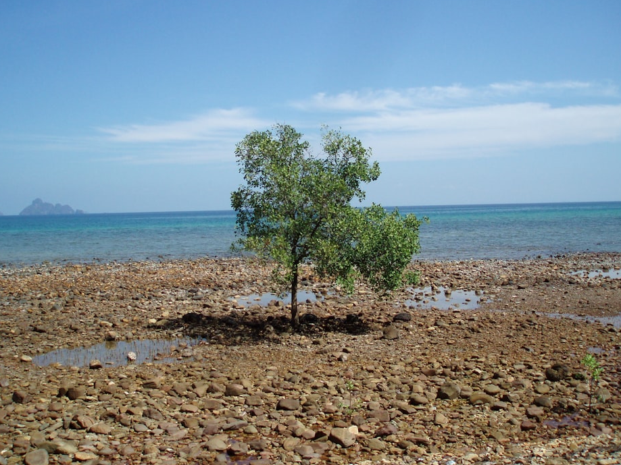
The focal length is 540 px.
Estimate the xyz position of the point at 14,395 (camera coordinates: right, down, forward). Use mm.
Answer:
(-6832, 3759, 12371)

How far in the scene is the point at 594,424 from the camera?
36.4 feet

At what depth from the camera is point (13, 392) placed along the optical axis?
12900 millimetres

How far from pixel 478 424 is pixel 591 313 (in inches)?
558

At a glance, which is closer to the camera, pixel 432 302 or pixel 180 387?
pixel 180 387

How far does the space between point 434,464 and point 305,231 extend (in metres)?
10.6

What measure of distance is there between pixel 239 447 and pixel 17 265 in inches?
1658

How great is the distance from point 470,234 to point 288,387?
68.2 metres

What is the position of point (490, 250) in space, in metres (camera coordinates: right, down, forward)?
(17.81, 1.80, 53.11)

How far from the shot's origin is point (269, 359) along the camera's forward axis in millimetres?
16294

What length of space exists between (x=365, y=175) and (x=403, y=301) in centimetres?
889

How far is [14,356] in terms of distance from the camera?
652 inches

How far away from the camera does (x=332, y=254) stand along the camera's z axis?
1863 cm

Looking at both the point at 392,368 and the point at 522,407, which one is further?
the point at 392,368

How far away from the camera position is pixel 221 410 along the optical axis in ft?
39.1

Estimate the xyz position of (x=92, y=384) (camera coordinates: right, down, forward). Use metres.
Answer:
(-5.46, 3.81, 13.45)

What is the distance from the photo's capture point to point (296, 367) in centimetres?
1529

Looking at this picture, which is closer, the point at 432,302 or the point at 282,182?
the point at 282,182

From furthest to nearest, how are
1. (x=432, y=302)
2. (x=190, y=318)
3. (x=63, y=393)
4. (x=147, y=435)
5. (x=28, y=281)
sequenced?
(x=28, y=281)
(x=432, y=302)
(x=190, y=318)
(x=63, y=393)
(x=147, y=435)

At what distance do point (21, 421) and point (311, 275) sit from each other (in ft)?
76.6

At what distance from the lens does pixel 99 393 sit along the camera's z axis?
12793mm

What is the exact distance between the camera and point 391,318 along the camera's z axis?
2177 centimetres

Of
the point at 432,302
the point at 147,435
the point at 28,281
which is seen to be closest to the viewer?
the point at 147,435
